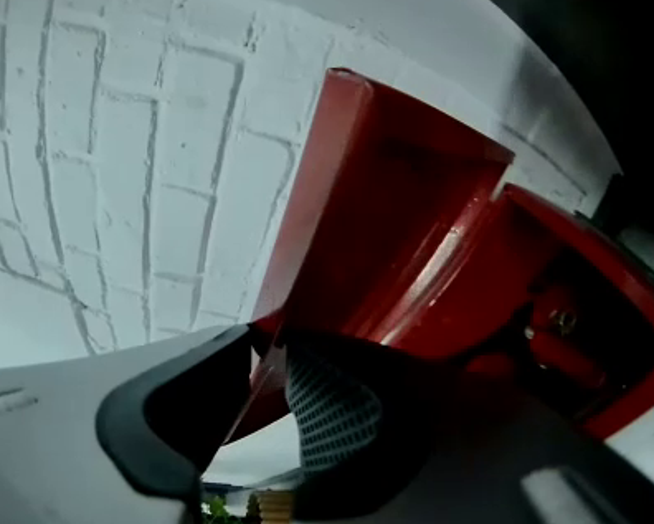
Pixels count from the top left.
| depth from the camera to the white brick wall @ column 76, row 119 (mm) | 130 |
